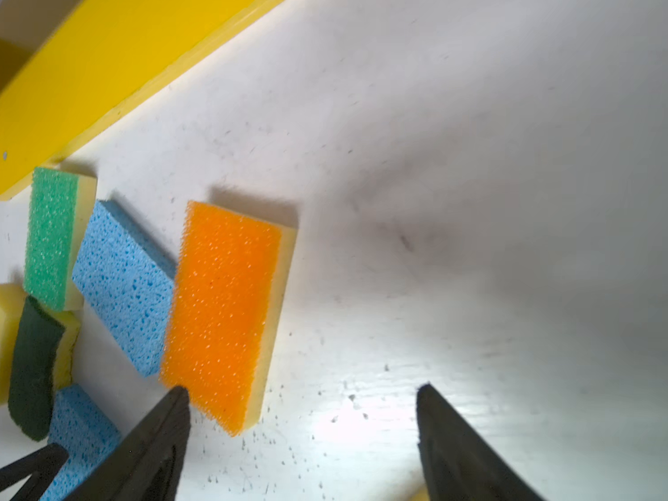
gap fingertips the light blue sponge at 124,274	190 mm.
fingertips nearer the green sponge at 61,192 or the orange sponge at 237,250	The orange sponge.
